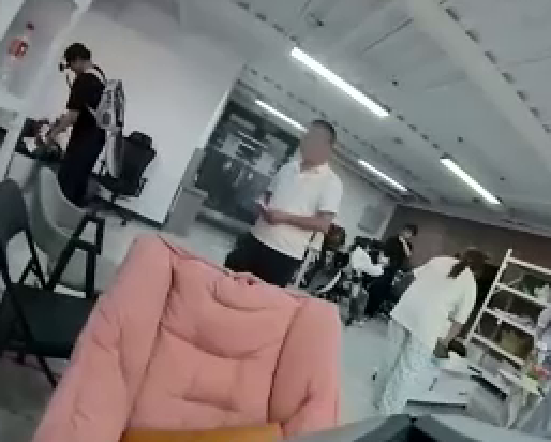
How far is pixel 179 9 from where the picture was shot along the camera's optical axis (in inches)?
163.84

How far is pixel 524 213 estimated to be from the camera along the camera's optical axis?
4.03 metres

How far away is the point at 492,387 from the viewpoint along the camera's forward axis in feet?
10.41

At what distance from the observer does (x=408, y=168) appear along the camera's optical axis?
5.24 m

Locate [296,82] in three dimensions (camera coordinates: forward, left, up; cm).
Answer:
(510.7, -24.0, 216.2)

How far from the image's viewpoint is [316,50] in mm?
3828

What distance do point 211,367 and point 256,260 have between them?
1.15 m

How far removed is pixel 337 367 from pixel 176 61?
193.13 inches

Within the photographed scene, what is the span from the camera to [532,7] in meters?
1.45

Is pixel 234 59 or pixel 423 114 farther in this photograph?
pixel 234 59

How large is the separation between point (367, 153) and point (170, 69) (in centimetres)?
329.6

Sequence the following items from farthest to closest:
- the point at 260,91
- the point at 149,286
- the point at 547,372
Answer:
the point at 260,91, the point at 547,372, the point at 149,286

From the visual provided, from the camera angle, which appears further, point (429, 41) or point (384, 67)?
point (384, 67)

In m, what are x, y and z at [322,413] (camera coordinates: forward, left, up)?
(0.756, -0.091, -0.491)

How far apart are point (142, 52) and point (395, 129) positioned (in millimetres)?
3735

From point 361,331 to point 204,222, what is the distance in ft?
10.71

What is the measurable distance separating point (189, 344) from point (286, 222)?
1125 mm

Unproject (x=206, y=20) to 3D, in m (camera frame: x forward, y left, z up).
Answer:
(4.411, 1.083, 2.696)

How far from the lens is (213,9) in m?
3.90

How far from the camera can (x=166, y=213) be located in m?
5.08

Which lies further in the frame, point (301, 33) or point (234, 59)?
point (234, 59)

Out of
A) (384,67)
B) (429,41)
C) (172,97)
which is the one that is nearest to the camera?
(429,41)

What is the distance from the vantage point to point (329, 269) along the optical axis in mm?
4057
